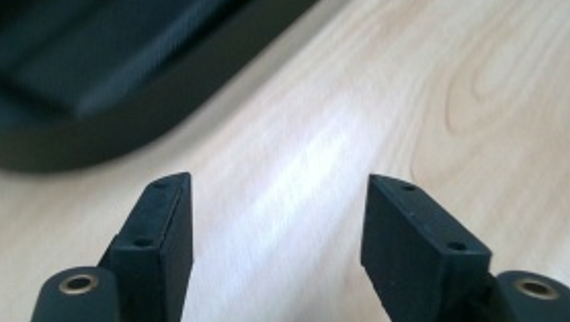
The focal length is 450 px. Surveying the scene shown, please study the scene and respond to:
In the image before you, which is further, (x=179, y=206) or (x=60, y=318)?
(x=179, y=206)

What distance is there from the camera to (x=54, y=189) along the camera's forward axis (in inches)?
6.78

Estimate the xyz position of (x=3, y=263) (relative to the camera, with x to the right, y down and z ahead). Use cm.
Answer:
(-10.4, 3.8, 15.2)

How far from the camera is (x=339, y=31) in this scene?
0.221m

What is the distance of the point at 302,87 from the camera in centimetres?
19.9

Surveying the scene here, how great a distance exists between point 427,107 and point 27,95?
0.170 metres

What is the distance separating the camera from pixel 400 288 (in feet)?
0.289

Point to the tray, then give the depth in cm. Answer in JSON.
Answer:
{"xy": [56, 134], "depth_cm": 15.7}

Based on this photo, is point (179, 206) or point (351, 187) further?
point (351, 187)

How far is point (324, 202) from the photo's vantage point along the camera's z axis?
163 mm

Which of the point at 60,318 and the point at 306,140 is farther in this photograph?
the point at 306,140

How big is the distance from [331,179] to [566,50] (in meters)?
0.119

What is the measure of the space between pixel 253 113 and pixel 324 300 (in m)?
0.086

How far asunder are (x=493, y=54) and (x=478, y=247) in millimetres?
153

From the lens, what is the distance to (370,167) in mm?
171

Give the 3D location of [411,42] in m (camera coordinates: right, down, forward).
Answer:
(0.057, -0.054, 0.213)

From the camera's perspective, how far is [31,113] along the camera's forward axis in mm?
197

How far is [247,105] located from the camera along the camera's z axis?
19.5cm
